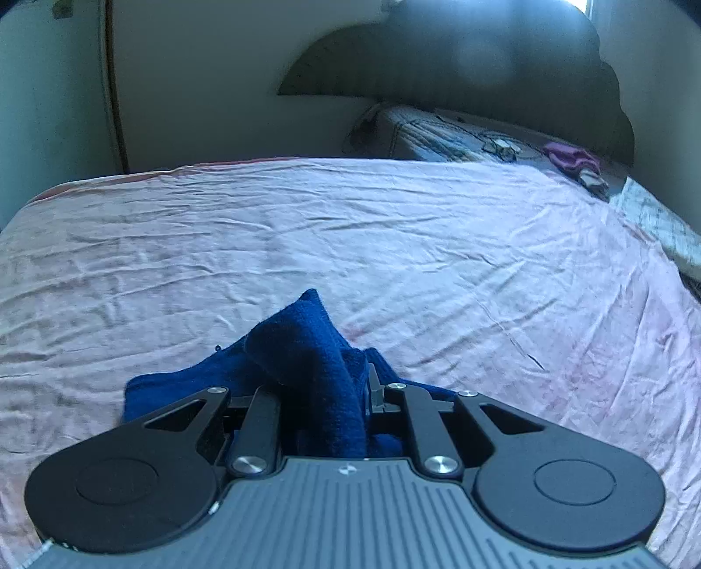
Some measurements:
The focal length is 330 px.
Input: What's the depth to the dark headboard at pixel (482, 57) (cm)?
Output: approx. 102.9 cm
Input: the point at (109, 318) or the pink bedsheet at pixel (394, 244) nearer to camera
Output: the point at (109, 318)
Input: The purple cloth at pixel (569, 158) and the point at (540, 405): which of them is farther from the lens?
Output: the purple cloth at pixel (569, 158)
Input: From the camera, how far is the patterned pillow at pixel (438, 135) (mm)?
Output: approx. 812 mm
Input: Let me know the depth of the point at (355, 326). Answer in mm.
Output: approx. 279 mm
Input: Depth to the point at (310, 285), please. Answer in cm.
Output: approx. 30.9 cm
